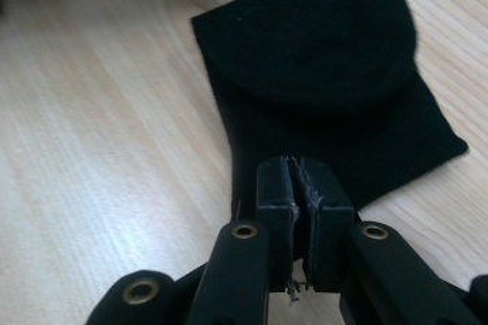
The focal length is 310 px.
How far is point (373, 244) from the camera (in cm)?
6.6
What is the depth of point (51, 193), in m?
0.119
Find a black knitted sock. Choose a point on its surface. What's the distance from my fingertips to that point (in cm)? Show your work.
Where the fingertips would meet: pixel (284, 188), depth ~ 11.2 cm
Black knitted sock: pixel (324, 98), depth ~ 10.2 cm
Ahead = object depth - fingertip depth = 10.2 - 11.2 = -1.0 cm
Right of the fingertips ~ 1.2 cm
Down from the fingertips ~ -3.0 cm
Total distance = sqrt(ahead**2 + right**2 + down**2) = sqrt((-1.0)**2 + 1.2**2 + (-3.0)**2) = 3.4 cm
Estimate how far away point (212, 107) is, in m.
0.129
